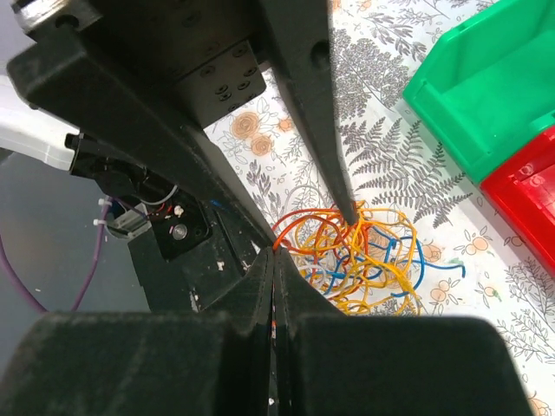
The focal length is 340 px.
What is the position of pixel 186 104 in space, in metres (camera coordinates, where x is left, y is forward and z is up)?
(0.039, 0.144, 0.046)

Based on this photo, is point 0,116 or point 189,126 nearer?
point 189,126

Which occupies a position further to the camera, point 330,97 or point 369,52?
point 369,52

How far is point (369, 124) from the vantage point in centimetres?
38.2

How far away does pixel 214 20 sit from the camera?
0.108 meters

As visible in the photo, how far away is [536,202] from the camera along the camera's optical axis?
26.5cm

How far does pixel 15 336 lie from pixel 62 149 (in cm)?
31.0

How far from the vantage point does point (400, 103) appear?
378 mm

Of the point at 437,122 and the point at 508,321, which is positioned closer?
the point at 508,321

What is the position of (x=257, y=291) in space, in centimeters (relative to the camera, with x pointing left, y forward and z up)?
(0.5, 9.4, -2.2)

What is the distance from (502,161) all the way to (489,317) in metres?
0.133

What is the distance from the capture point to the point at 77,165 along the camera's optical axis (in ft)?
1.043

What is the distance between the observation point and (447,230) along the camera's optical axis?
1.058 ft

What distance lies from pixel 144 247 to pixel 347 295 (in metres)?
0.260

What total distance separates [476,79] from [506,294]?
0.220m

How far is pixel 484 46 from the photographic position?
32.1 centimetres

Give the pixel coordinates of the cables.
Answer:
[373, 256]

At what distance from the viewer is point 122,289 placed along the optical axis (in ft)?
1.385
